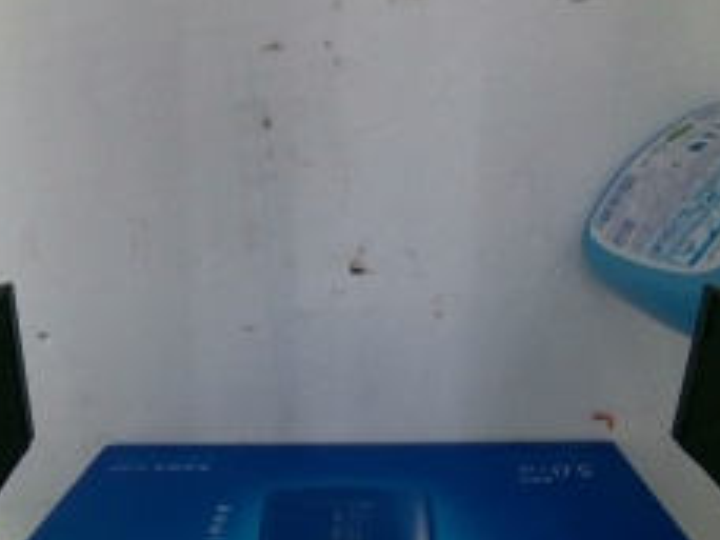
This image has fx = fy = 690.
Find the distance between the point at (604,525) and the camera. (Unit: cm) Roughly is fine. 27
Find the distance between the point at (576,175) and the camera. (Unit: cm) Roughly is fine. 31
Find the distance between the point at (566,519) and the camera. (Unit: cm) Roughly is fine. 27
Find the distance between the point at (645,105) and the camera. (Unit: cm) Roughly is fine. 31
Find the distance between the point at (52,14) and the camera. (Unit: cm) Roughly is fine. 29
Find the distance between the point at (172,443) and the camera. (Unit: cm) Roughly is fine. 33
